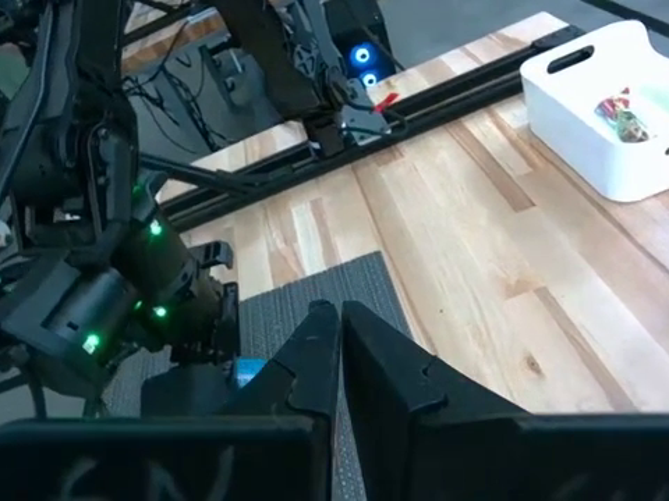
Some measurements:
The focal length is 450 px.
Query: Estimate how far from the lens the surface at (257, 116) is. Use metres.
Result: That's 2.457 metres.
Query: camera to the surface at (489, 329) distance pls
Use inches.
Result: I'd say 16.7 inches.
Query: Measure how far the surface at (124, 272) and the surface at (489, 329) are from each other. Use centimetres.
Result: 31.5 centimetres or so.
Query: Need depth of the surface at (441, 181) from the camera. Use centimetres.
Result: Somewhere near 57.5 centimetres.
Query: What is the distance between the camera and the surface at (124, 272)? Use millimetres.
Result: Roughly 300 millimetres.
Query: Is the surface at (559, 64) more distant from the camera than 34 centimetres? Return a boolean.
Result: True
